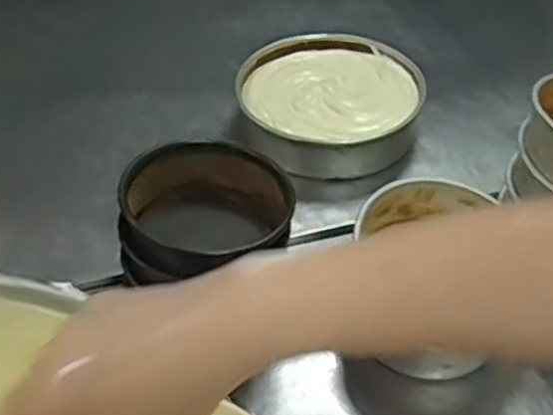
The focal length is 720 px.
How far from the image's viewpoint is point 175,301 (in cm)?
31.8

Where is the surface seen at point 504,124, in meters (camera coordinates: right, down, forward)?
(0.340, -0.123, 1.049)

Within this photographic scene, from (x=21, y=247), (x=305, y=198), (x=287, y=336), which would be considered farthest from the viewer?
(x=305, y=198)

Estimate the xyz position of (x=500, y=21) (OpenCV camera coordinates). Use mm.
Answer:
(400, -332, 1250)

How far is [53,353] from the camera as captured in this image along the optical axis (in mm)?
324

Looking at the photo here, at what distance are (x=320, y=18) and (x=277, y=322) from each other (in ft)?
3.508

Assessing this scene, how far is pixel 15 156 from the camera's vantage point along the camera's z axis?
1147 millimetres

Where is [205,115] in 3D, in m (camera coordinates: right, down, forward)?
(-0.106, -0.137, 1.077)

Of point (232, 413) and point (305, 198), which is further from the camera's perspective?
point (305, 198)

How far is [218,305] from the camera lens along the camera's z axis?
30.7 centimetres

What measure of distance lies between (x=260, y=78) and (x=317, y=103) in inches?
3.92

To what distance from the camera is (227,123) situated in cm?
104.5

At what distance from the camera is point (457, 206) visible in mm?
811

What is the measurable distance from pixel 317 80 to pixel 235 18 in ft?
1.163

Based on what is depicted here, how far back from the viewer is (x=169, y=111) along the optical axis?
3.652ft

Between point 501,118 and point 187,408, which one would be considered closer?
point 187,408

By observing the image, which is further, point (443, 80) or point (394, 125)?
point (443, 80)

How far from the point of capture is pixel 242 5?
4.350 feet

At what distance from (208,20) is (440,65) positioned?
1.424 feet

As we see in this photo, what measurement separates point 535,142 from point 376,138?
0.240 meters

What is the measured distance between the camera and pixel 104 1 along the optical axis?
1.313 meters

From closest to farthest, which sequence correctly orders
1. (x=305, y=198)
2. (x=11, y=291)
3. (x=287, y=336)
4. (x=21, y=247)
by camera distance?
(x=287, y=336) < (x=11, y=291) < (x=21, y=247) < (x=305, y=198)

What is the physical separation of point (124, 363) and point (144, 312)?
2.5cm
